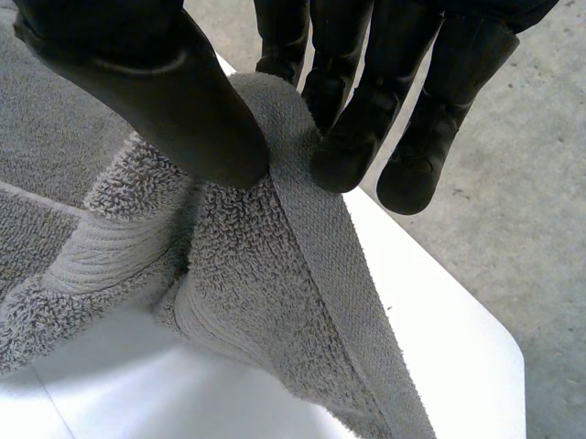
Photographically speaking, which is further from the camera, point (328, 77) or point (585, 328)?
point (585, 328)

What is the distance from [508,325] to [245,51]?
2.226 feet

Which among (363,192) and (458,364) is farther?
(363,192)

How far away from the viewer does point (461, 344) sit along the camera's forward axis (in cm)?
47.2

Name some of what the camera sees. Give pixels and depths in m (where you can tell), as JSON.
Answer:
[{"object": "bunched towel", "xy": [257, 275]}, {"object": "white table", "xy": [439, 347], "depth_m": 0.443}]

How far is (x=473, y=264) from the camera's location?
0.574 metres

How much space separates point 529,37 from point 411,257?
33.9 centimetres

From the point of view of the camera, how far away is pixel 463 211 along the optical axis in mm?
566

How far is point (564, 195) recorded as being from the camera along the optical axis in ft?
1.612

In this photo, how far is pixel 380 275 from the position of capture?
18.86 inches

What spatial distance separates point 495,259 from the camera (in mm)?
555

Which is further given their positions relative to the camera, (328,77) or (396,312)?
(396,312)

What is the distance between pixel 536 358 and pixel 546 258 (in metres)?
0.163

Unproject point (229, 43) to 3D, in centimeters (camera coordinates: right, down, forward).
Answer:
(-12.3, -35.3, 73.1)

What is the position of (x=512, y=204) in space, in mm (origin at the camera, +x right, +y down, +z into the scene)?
(328, -18, 527)

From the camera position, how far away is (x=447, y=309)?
1.674ft

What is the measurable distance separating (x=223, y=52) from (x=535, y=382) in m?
0.816

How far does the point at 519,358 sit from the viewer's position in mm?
519
